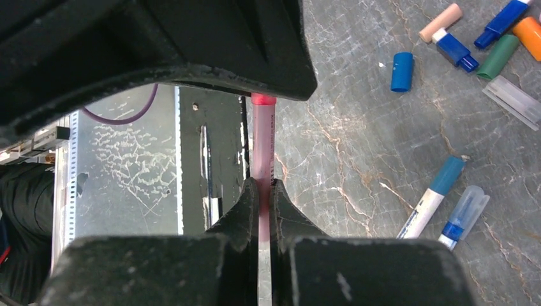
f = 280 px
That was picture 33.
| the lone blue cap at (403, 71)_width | 1.6 cm |
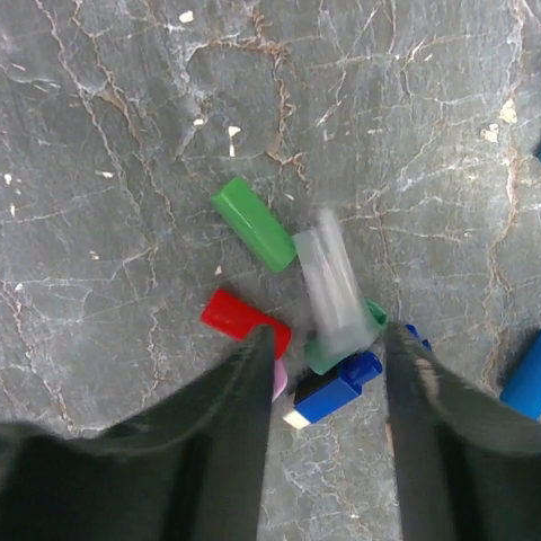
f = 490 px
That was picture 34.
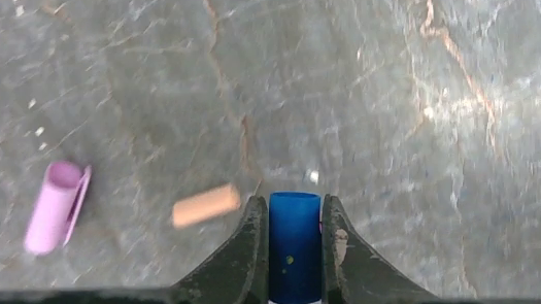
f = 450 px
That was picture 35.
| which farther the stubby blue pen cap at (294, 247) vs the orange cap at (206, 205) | the orange cap |
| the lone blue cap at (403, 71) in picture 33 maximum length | 3.3 cm |
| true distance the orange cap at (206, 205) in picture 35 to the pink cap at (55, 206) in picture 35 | 6.7 cm |
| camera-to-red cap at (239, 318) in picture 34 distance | 16.5 cm |
